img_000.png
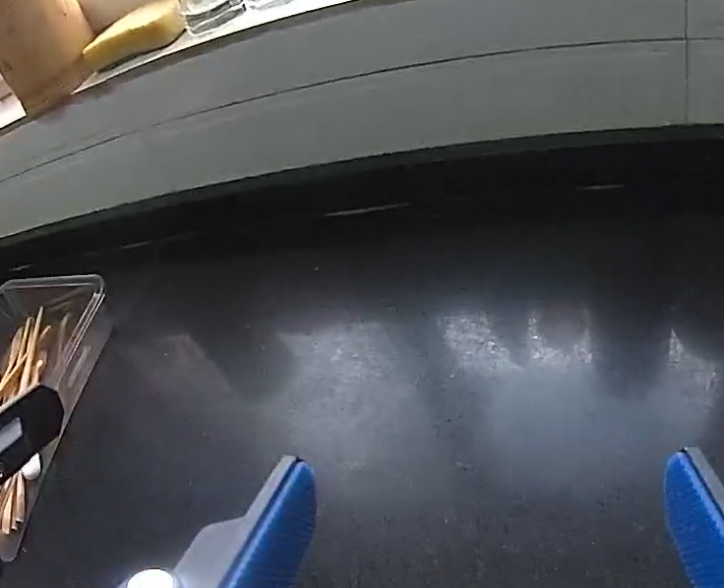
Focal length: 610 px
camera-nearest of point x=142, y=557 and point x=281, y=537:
Point x=281, y=537
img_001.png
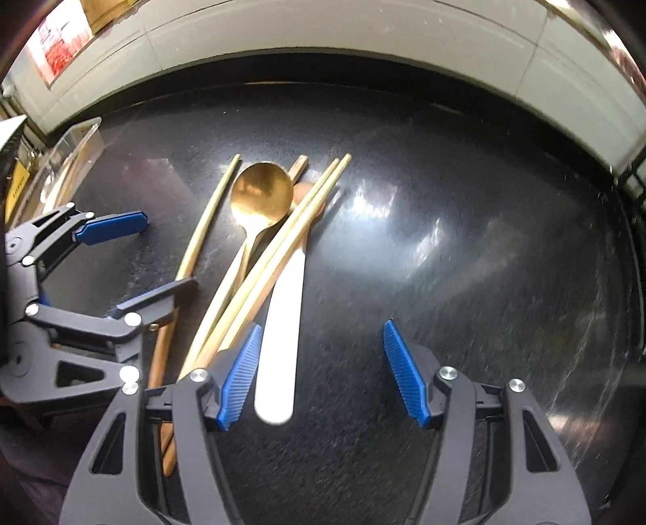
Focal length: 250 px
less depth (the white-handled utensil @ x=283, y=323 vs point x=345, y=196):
The white-handled utensil @ x=283, y=323
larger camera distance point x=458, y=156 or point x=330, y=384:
Point x=458, y=156
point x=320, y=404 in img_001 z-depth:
4.4 inches
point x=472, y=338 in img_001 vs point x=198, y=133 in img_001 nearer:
Point x=472, y=338 in img_001
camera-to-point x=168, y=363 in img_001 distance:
4.7 inches
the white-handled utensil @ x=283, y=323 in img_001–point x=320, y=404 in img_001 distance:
1.8 inches
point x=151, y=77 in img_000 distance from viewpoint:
17.9 inches
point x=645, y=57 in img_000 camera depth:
14.0 inches
